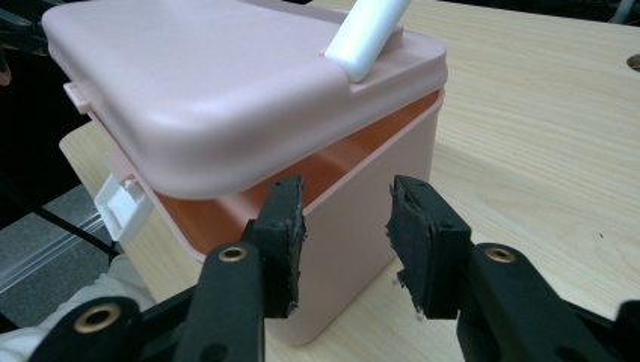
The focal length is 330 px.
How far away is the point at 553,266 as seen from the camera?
227mm

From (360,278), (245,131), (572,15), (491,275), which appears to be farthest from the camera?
(572,15)

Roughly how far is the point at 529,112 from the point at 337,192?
0.972ft

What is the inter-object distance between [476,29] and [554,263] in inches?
14.70

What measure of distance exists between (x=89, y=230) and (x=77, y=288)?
263mm

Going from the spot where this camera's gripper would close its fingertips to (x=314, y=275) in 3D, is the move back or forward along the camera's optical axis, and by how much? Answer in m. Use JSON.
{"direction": "forward", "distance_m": 0.062}

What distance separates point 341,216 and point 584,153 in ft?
0.858

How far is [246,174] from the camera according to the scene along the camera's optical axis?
0.116 meters

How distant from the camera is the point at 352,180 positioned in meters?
0.142

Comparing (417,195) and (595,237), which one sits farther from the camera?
(595,237)

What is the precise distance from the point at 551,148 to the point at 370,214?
22.2cm

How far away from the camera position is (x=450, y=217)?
0.250ft

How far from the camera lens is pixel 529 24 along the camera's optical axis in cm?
45.5

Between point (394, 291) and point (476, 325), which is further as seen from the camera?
point (394, 291)

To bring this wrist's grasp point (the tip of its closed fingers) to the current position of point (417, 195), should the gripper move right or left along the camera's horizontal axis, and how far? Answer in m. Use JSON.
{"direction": "right", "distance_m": 0.017}

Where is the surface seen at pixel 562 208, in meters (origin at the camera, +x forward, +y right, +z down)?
(0.255, 0.190, 0.022)

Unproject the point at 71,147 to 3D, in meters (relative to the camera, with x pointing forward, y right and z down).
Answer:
(0.442, -0.336, -0.045)

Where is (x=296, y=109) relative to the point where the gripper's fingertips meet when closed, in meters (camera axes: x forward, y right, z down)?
(0.019, -0.018, -0.035)

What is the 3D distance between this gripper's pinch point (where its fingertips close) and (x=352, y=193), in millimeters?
41

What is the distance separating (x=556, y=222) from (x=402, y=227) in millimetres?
225

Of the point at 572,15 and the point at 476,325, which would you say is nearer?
the point at 476,325

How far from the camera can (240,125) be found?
0.394ft

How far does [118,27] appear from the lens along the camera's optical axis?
205 millimetres

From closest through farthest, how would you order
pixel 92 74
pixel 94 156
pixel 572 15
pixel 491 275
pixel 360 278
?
pixel 491 275 < pixel 92 74 < pixel 360 278 < pixel 94 156 < pixel 572 15

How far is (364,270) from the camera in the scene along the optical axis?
0.219 m

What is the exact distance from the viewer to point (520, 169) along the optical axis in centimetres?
28.8

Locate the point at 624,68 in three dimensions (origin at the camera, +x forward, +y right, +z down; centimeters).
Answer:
(35.7, 33.3, -12.2)
